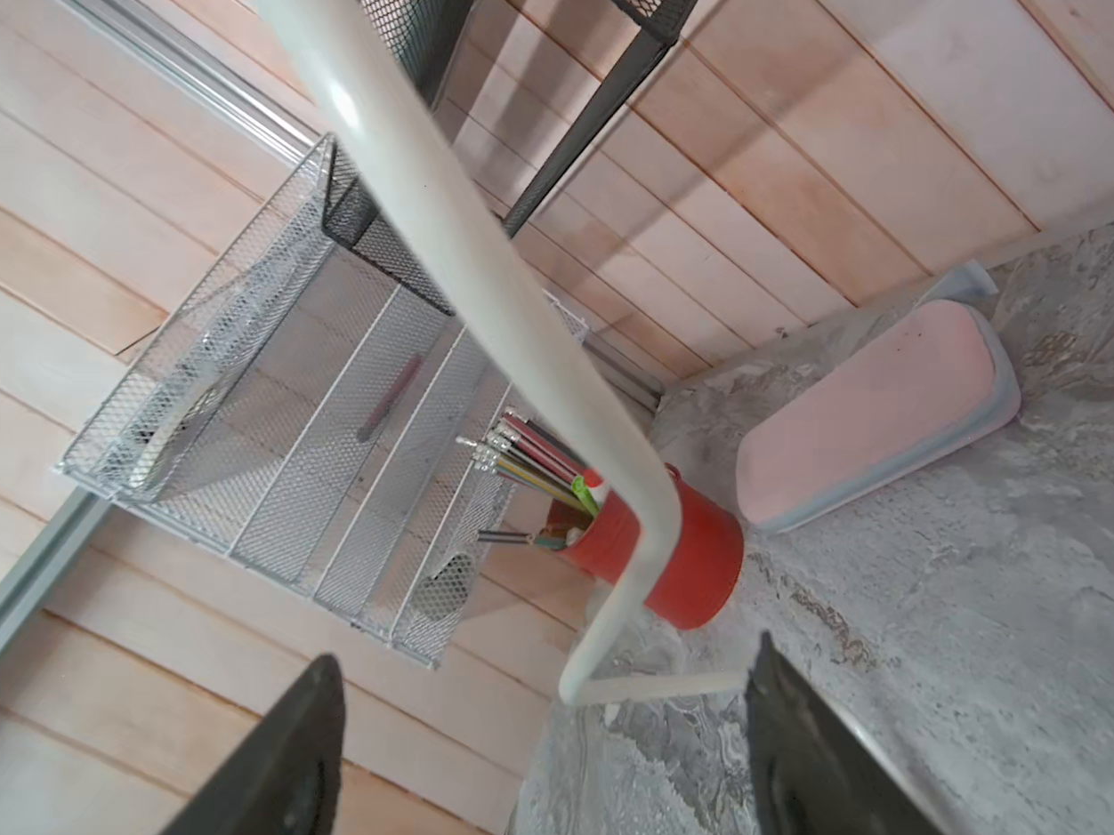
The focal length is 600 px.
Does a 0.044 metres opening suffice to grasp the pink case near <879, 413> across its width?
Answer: No
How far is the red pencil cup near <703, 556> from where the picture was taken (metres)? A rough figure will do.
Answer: 0.42
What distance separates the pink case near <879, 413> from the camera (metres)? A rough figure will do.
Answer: 0.34
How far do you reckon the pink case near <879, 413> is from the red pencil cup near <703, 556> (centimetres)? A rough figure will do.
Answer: 15
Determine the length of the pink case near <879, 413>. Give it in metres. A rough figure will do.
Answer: 0.18
